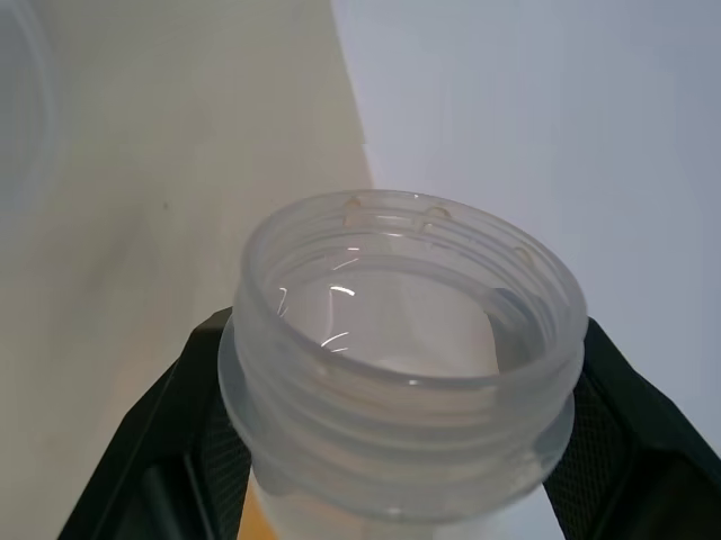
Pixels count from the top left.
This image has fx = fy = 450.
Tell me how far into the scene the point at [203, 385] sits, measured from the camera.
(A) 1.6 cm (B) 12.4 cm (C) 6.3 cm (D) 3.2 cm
C
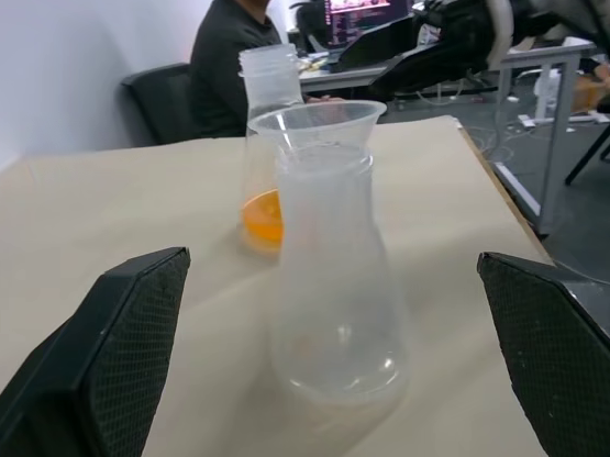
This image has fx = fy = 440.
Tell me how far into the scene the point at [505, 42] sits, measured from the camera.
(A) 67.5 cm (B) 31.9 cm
B
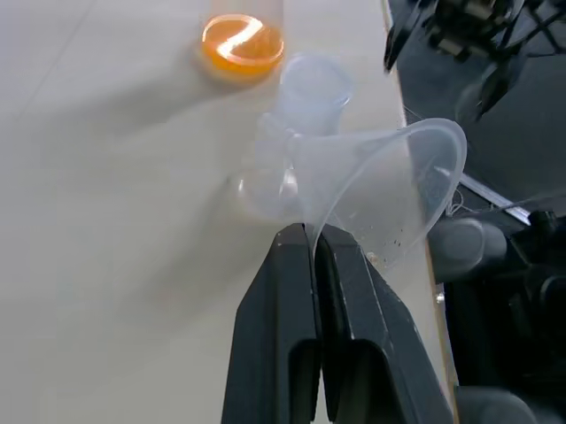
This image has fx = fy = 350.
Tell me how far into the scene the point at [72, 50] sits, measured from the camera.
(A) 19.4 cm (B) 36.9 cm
B
